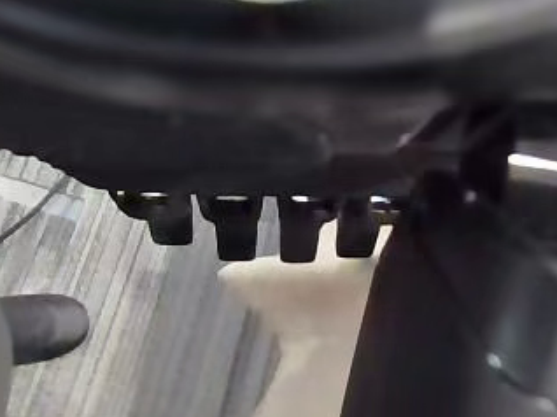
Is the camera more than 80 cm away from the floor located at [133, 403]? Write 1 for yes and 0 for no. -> 0
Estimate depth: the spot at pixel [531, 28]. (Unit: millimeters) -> 49
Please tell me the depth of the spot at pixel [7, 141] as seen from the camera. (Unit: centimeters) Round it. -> 7
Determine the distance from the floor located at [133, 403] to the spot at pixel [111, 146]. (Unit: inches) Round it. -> 23
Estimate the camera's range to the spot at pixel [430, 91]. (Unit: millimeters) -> 55
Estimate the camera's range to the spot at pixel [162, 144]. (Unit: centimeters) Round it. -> 7
